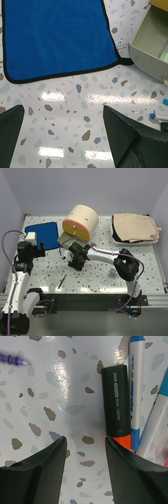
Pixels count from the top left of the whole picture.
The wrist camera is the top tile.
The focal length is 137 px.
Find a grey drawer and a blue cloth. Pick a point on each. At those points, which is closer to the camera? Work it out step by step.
Grey drawer: pixel (152, 45), depth: about 31.3 cm
Blue cloth: pixel (58, 38), depth: about 35.2 cm
Depths: 31.3 < 35.2
Closer: grey drawer
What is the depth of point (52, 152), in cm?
29.9
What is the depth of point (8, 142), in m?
0.110
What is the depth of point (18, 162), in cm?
29.8
